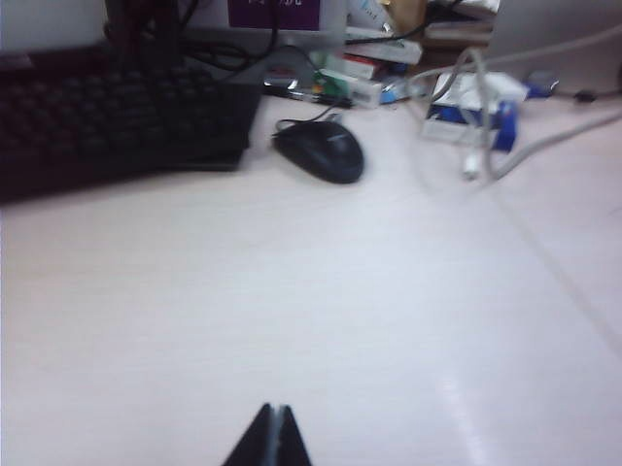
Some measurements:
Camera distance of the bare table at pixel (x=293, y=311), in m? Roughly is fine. Seen from the camera, the bare table at pixel (x=293, y=311) lies at a depth of 0.28 m.
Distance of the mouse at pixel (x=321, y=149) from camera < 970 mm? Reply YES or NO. YES
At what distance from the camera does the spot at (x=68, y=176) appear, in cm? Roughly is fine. The distance between the lens and the spot at (x=68, y=176) is 36 cm.
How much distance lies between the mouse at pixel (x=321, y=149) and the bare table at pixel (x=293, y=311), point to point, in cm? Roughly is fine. The distance separating the mouse at pixel (x=321, y=149) and the bare table at pixel (x=293, y=311) is roughly 18 cm.
